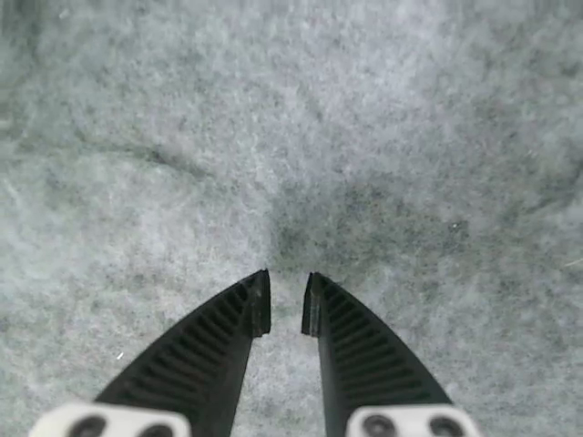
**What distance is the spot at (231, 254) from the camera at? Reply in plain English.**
From the viewpoint of this photo, the spot at (231, 254) is 13.0 centimetres away.

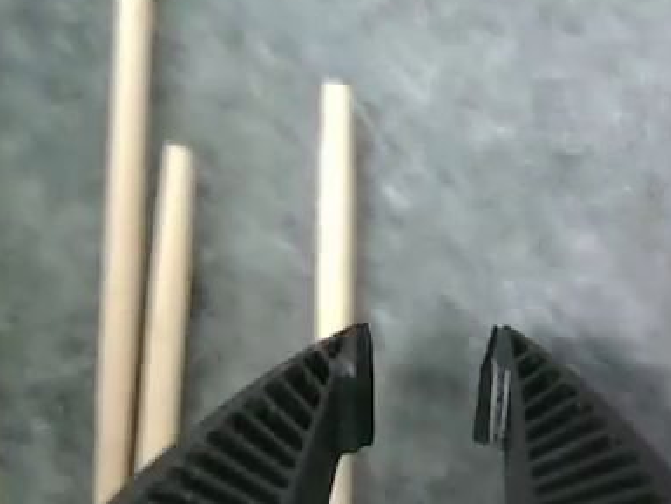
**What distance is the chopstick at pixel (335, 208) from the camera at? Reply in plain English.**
From the viewpoint of this photo, the chopstick at pixel (335, 208) is 14.4 centimetres away.

